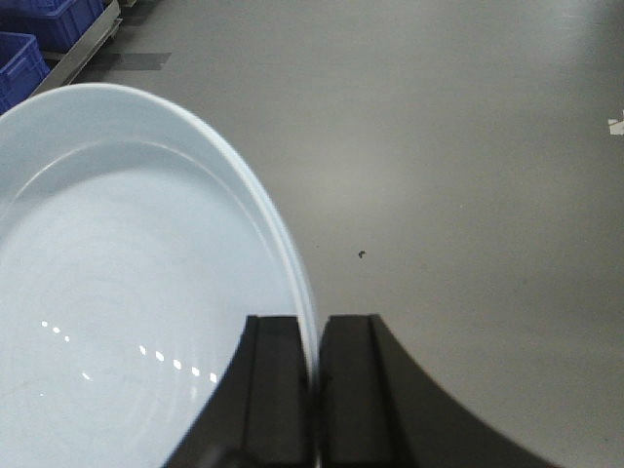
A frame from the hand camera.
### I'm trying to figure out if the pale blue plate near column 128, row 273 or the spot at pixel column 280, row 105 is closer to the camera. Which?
The pale blue plate near column 128, row 273.

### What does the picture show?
A large, pale blue, glossy plate is at the dark gripper fingers, above a grey floor with blue crates in the top left corner.

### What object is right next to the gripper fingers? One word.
Plate

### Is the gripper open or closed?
Nearly closed

